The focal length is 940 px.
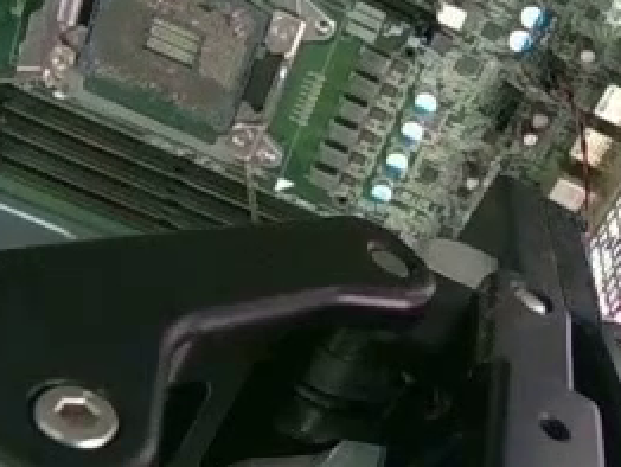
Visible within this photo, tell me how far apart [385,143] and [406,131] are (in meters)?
0.015

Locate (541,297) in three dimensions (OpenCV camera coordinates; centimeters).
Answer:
(3.1, 0.9, 12.3)

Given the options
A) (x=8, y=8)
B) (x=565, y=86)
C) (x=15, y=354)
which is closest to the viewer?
(x=15, y=354)

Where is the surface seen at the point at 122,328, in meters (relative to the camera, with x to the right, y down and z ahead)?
(-0.016, 0.009, 0.087)

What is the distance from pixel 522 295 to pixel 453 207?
9.93 inches

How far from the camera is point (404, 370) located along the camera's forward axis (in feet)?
0.376

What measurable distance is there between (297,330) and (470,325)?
0.025 metres

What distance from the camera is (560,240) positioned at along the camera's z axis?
150 millimetres

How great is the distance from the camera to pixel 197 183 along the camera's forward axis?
384 millimetres

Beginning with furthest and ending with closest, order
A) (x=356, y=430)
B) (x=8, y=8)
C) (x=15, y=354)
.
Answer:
(x=8, y=8)
(x=356, y=430)
(x=15, y=354)

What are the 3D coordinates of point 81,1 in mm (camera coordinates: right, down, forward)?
(-79, -82, 351)

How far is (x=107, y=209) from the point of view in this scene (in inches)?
15.63

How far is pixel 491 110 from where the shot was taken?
0.349 meters

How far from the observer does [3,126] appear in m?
0.384

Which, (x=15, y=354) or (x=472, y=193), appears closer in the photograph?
(x=15, y=354)

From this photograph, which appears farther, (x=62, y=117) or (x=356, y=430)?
(x=62, y=117)

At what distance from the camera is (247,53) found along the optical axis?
0.353 m

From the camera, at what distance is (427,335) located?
117 millimetres

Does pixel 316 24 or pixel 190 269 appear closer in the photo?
pixel 190 269

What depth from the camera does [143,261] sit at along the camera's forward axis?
0.318 feet

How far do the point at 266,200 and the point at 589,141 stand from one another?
0.427 feet

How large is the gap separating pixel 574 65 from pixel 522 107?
2.5 cm
